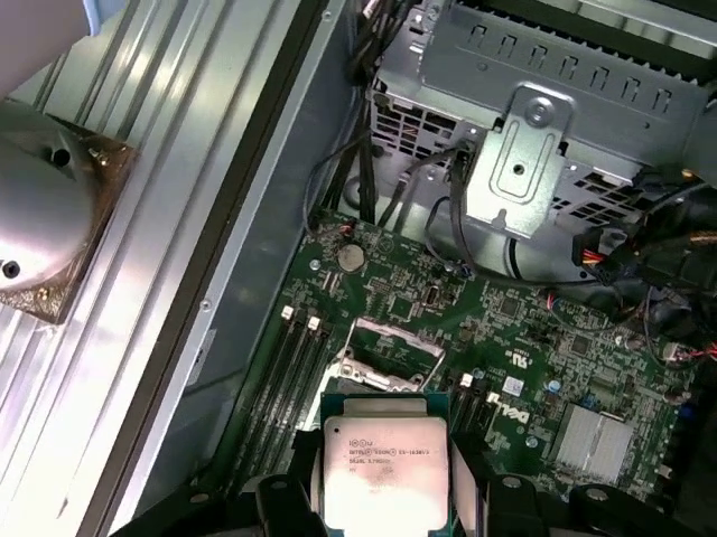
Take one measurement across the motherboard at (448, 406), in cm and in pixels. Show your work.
True span ≈ 30.1 cm
Endpoints: (261, 340), (655, 480)
Span in the image = sqrt((655 - 261)^2 + (480 - 340)^2) = 418 px
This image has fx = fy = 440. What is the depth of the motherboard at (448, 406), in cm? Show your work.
Depth = focal length * true span / span in the image = 440 * 30.1 / 418 = 31.7 cm
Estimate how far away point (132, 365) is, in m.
0.356
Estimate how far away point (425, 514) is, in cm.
14.5
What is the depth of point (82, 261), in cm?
35.6
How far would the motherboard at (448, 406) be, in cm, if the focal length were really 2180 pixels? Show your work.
Depth = focal length * true span / span in the image = 2180 * 30.1 / 418 = 157.0 cm
